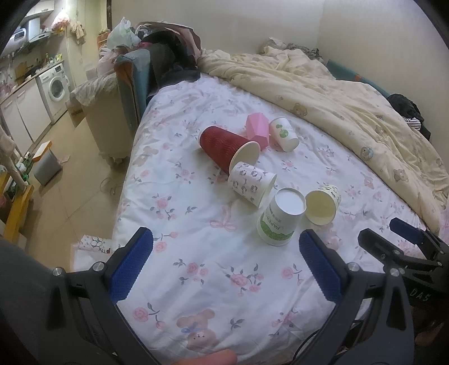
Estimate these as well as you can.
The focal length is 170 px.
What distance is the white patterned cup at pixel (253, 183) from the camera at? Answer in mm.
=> 286 mm
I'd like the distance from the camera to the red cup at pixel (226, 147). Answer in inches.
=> 12.9 in
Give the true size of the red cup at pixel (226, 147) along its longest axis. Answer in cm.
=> 13.7 cm
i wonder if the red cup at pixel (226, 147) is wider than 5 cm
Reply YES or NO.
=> YES
